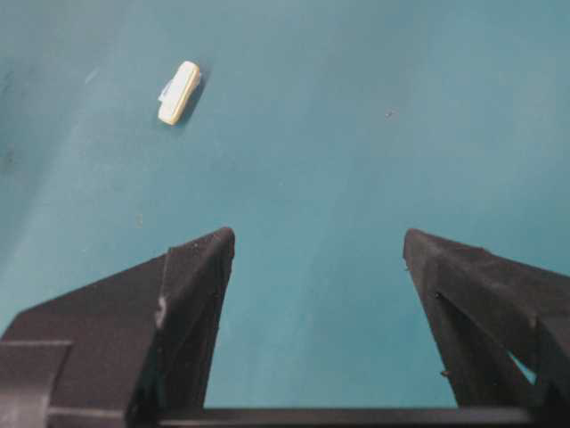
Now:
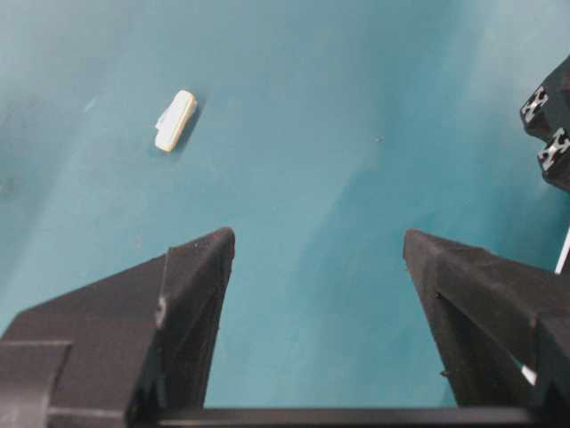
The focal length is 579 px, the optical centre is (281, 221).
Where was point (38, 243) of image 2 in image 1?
[37, 219]
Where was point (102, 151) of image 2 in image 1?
[104, 124]
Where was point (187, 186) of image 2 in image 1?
[191, 162]
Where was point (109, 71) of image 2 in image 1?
[112, 41]
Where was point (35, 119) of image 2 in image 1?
[34, 89]
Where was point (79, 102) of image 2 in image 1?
[80, 72]
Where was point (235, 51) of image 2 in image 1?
[243, 21]
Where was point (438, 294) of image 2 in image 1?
on the gripper
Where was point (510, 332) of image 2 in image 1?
on the gripper
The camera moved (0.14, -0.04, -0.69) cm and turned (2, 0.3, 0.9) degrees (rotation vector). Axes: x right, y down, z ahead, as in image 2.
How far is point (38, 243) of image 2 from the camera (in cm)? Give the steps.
In image 1: (37, 219)
Lens distortion: small
Corrected for the turn = (37, 219) rotated by (-2, -0.3, -0.9) degrees = (33, 243)
Shift in x = 33 - 38 = -5 px, too small to triangulate
Estimated depth ≈ 20.4 cm
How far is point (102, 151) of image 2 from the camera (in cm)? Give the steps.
In image 1: (104, 124)
Lens distortion: small
Corrected for the turn = (104, 124) rotated by (-2, -0.3, -0.9) degrees = (100, 147)
Shift in y = 147 - 151 = -4 px, too small to triangulate
Estimated depth ≈ 21.1 cm
